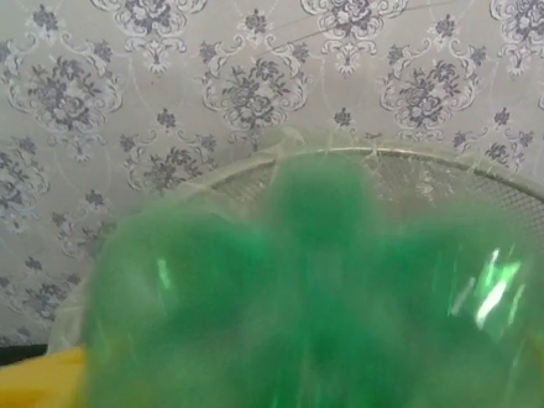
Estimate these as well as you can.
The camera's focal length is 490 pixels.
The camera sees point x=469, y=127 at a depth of 33.3 centimeters.
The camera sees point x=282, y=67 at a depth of 29.9 centimeters.
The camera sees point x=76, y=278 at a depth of 41.4 centimeters.
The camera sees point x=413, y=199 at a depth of 28.0 centimeters.
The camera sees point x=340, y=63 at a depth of 29.8 centimeters.
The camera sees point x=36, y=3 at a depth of 27.0 centimeters.
